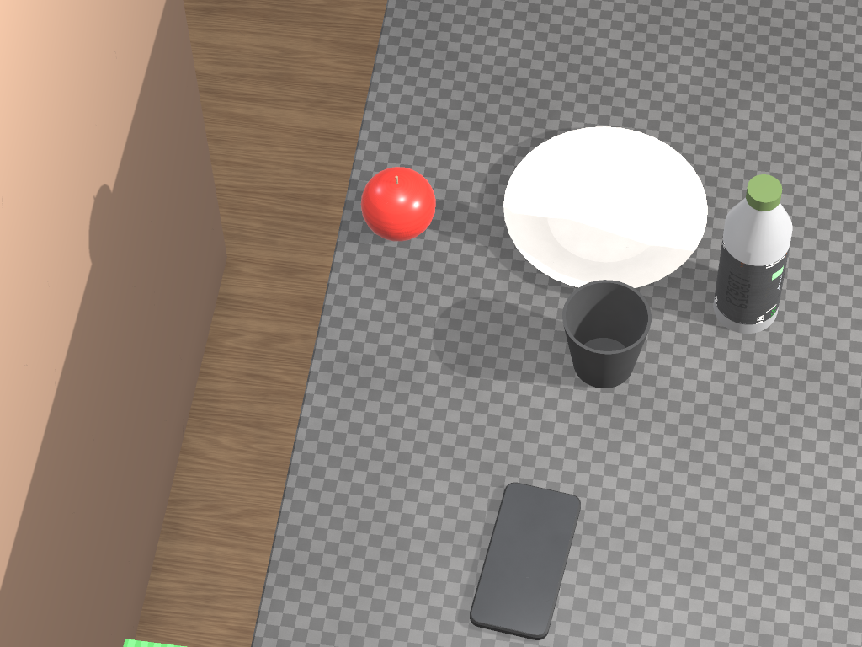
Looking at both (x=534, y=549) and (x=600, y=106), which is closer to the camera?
(x=534, y=549)

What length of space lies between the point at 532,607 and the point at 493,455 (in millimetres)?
158

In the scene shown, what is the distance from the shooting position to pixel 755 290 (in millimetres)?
2049

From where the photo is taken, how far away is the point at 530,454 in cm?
204.3

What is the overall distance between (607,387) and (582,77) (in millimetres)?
364

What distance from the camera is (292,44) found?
3.28 m

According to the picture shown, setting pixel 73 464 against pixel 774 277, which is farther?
pixel 73 464

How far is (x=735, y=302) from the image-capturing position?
6.798 ft

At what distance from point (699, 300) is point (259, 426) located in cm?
93.8

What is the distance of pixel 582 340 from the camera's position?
2.10 meters

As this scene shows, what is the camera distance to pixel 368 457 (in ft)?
6.71

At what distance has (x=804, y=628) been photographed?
194.3 centimetres

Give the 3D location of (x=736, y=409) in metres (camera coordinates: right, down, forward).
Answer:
(0.274, 0.078, 2.064)

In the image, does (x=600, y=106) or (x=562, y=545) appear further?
(x=600, y=106)

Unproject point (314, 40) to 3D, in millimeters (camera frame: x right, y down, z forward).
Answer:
(-167, -404, 3279)

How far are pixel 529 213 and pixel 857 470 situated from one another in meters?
0.40

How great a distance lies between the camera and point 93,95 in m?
2.30
